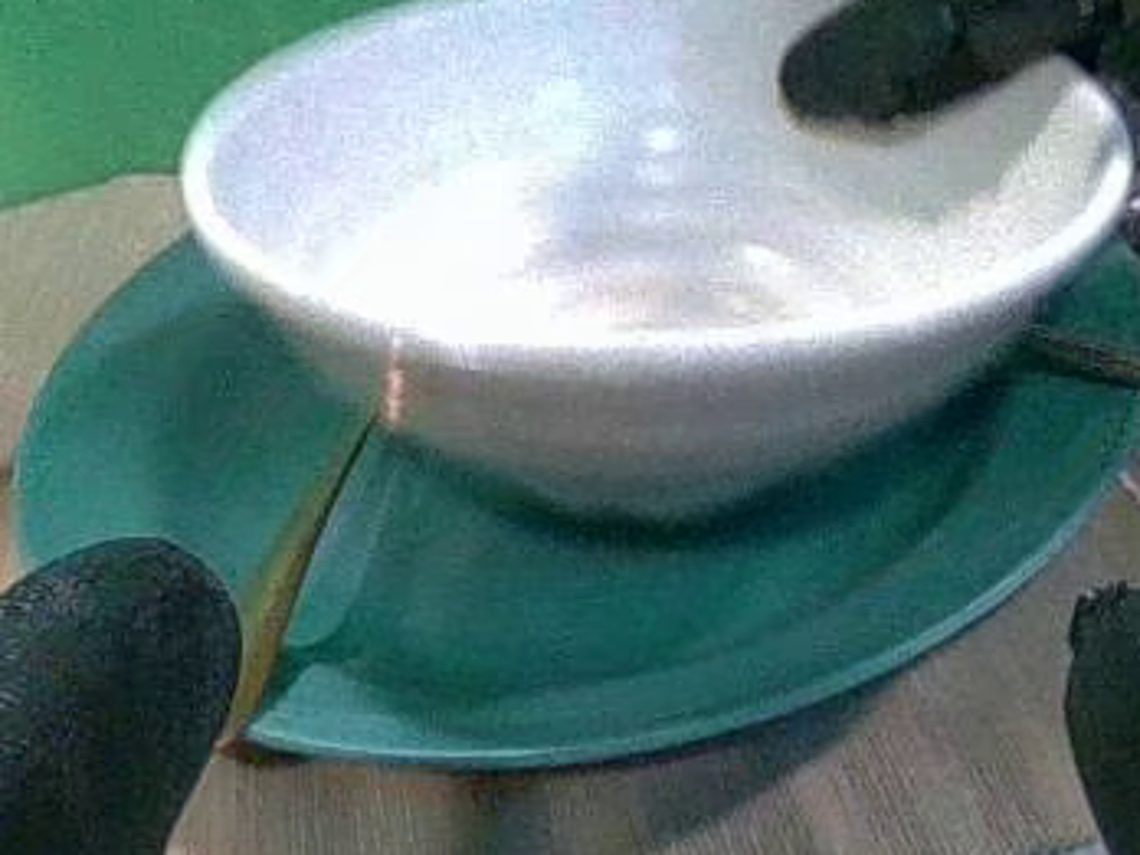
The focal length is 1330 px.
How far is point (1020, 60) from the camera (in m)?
0.224
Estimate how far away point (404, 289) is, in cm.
27.9
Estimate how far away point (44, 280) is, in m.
0.384
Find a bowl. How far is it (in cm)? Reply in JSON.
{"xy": [535, 214], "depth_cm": 30.1}
